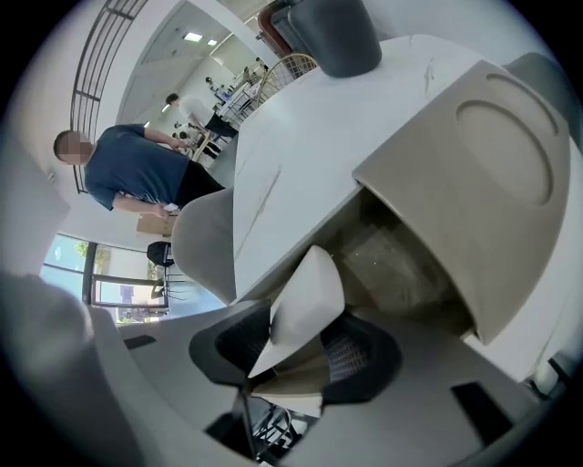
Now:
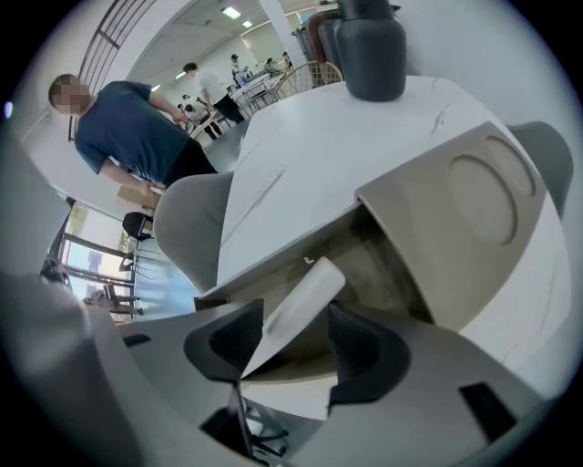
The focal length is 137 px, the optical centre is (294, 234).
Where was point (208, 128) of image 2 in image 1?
[206, 149]
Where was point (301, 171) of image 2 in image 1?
[296, 168]
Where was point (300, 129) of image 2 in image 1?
[288, 125]
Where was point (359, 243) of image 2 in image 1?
[373, 231]
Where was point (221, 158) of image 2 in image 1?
[226, 174]
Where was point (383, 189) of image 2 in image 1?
[383, 163]
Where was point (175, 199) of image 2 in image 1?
[188, 222]
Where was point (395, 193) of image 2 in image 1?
[400, 164]
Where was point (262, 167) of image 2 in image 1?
[259, 173]
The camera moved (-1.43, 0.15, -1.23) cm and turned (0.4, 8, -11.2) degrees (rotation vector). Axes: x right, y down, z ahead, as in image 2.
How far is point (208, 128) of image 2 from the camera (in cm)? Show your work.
In image 1: (206, 149)
Lens distortion: too large to triangulate
Estimated depth ≈ 242.0 cm
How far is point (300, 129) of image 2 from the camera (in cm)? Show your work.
In image 1: (288, 125)
Lens distortion: too large to triangulate
Estimated depth ≈ 24.4 cm
